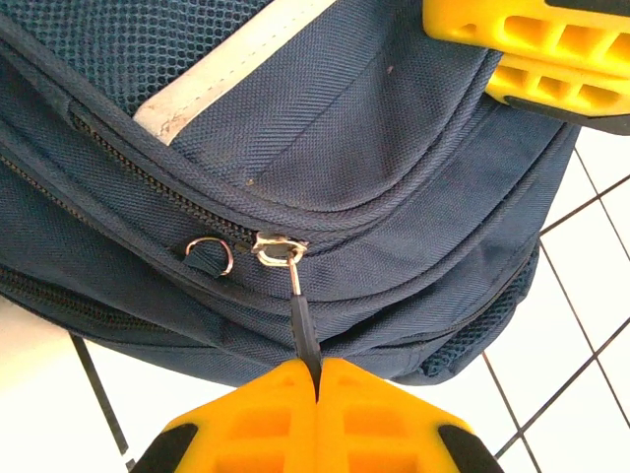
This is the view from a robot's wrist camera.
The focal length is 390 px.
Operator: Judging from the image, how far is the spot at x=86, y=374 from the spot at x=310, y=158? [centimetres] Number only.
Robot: 13.7
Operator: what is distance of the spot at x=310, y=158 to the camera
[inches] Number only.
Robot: 3.8
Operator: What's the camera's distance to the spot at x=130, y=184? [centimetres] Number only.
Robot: 8.8
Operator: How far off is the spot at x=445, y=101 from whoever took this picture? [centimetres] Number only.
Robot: 10.8
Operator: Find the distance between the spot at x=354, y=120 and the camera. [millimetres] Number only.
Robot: 107
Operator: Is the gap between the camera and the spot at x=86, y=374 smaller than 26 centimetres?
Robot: Yes
